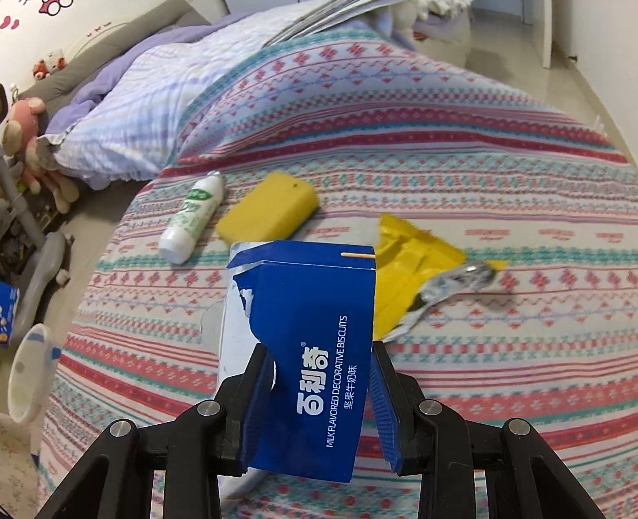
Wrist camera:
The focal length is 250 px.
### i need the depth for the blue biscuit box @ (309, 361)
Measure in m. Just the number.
0.102

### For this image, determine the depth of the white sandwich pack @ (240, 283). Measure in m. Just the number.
no white sandwich pack in view

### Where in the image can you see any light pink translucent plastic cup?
no light pink translucent plastic cup in view

